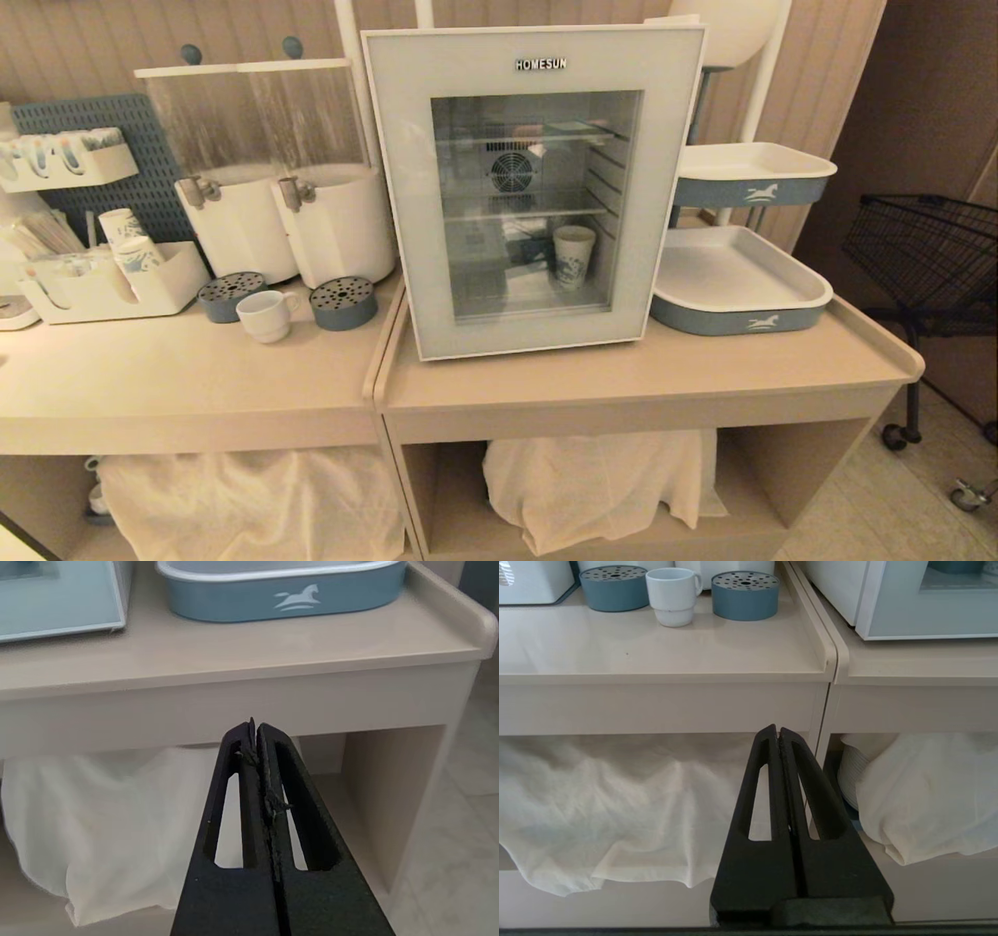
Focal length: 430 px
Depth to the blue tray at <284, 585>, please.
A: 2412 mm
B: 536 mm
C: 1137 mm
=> B
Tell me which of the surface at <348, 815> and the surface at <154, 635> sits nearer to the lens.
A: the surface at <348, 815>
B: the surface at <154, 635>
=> B
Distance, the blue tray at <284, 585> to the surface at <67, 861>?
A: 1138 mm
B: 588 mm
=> B
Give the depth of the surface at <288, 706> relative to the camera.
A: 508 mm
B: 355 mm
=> A
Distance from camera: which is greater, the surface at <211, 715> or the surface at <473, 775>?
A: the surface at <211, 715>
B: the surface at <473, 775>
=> B
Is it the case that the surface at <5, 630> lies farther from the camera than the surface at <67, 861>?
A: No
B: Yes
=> A
